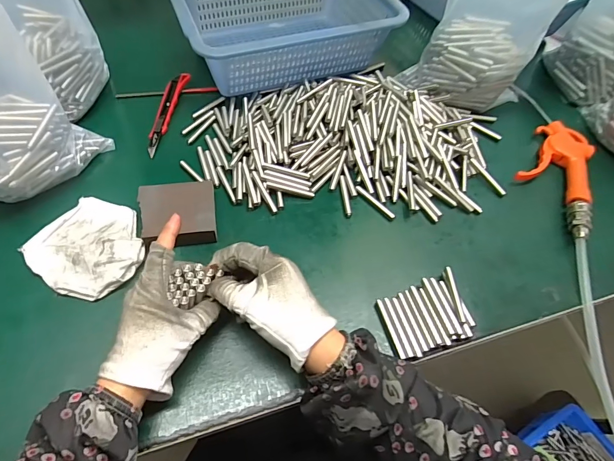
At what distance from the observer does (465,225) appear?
45.9cm

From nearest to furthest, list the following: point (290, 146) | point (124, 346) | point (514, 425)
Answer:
point (124, 346)
point (290, 146)
point (514, 425)

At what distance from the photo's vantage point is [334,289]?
1.302 feet

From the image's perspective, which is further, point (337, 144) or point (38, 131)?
point (337, 144)

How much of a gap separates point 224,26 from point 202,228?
1.378 ft

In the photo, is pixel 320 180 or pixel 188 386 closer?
pixel 188 386

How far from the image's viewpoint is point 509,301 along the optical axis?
0.41 metres

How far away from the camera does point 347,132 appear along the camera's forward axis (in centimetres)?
49.3

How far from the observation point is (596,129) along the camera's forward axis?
0.57 meters

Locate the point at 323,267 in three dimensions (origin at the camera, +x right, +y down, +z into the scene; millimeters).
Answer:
(16, 39, 409)

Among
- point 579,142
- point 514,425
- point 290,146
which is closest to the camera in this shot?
point 290,146

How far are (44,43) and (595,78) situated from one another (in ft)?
2.45

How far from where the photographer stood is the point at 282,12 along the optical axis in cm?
65.2

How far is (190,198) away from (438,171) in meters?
0.30

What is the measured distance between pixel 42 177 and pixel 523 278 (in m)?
0.53

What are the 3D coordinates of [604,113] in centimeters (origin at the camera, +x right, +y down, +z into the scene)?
(40.9, -16.4, 55.4)

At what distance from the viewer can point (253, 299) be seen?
304 millimetres

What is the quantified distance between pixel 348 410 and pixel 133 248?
253 mm

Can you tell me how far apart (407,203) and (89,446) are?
380mm

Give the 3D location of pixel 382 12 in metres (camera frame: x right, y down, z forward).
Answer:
(0.110, -0.324, 0.559)

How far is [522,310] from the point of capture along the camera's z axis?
1.348ft

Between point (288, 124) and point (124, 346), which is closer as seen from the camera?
point (124, 346)

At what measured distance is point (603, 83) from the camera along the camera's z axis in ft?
1.90
